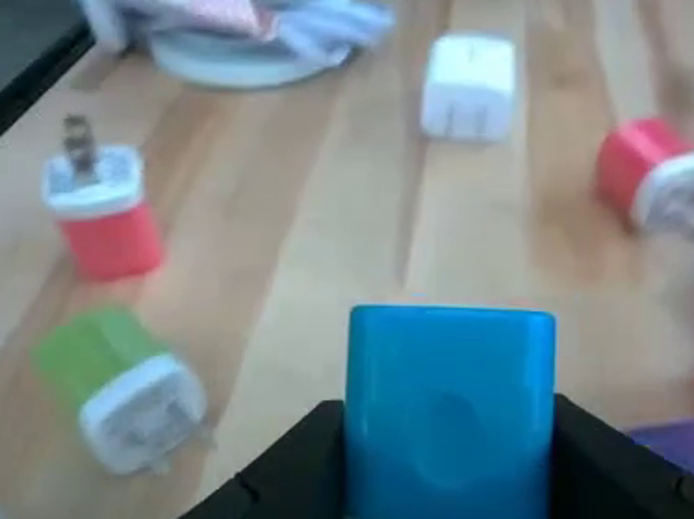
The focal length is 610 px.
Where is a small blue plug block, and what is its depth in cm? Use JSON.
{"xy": [448, 410], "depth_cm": 8.8}
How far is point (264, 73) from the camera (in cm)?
28.9
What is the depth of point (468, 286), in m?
0.21
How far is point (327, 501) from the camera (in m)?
0.08
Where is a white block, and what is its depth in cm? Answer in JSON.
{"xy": [468, 89], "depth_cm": 25.7}
